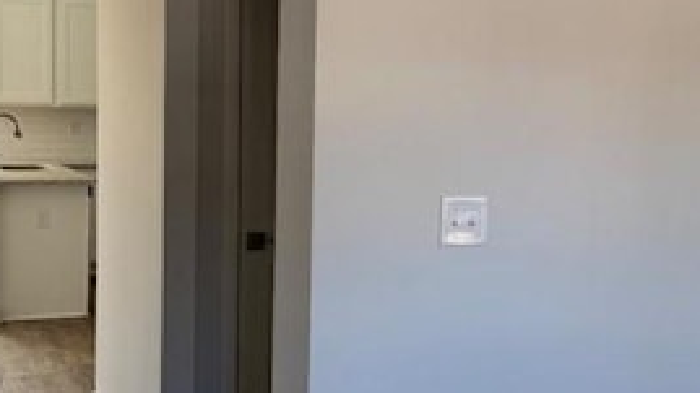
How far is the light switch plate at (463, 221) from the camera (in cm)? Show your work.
Edges: (463, 196), (463, 247)
Actual size ≈ 11.9 cm
Apparent size = 247 − 196 = 51 px
Focal length ≈ 1110 px
Depth = focal length × actual size / apparent size = 1110 × 11.9 / 51 = 259.0 cm
